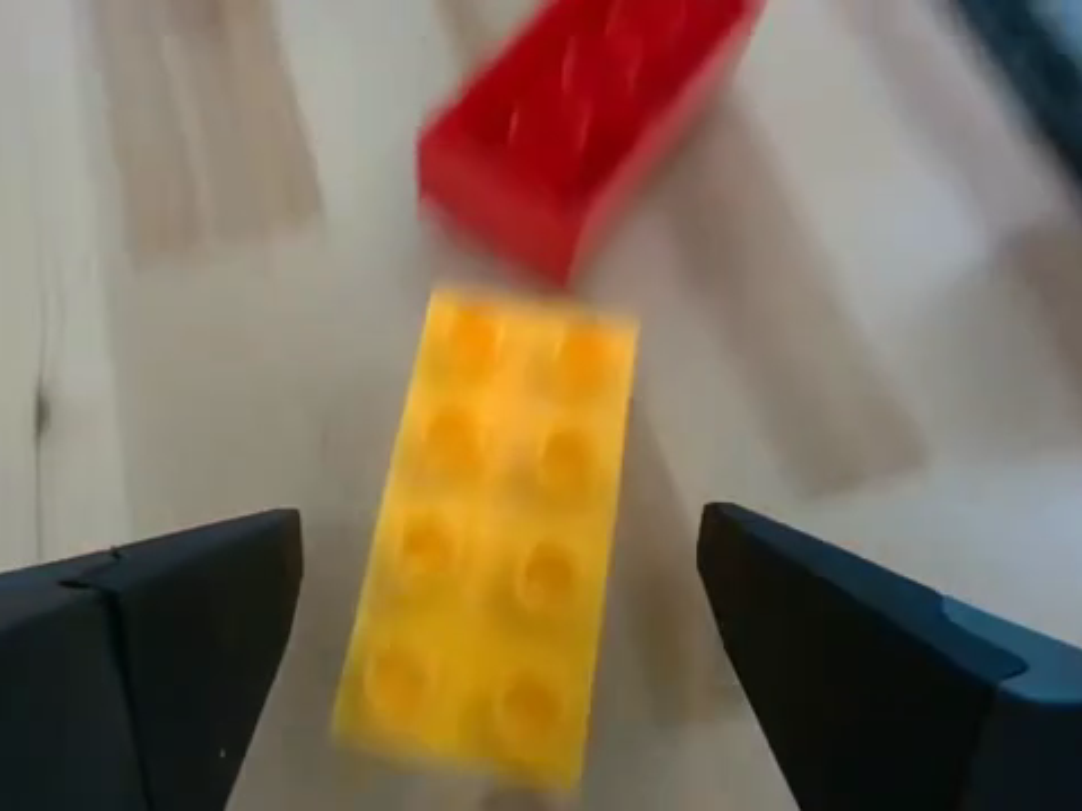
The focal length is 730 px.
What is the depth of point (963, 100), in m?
0.15
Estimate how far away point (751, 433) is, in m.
0.12
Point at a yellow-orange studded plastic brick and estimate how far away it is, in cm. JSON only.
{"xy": [483, 593], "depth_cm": 9.4}
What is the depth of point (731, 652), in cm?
9.7
